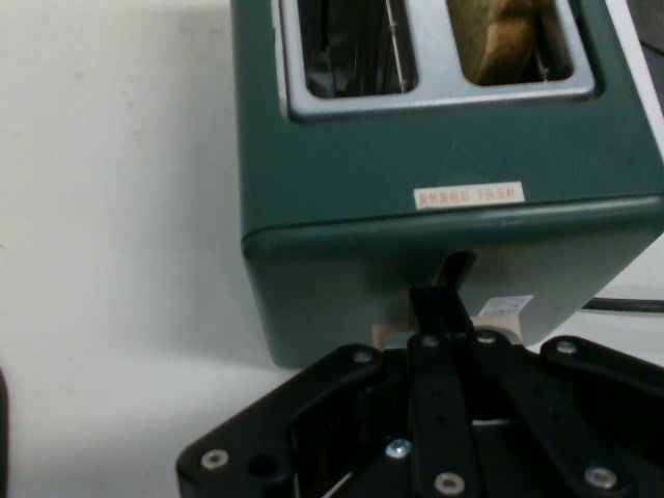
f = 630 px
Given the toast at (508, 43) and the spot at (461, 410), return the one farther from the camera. The toast at (508, 43)
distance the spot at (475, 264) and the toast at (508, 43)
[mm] 77 millimeters
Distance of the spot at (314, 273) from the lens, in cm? 18.1 centimeters
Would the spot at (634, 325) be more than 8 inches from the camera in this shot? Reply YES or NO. YES
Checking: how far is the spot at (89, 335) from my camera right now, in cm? 31.6 centimeters
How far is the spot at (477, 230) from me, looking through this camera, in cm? 17.2 centimeters
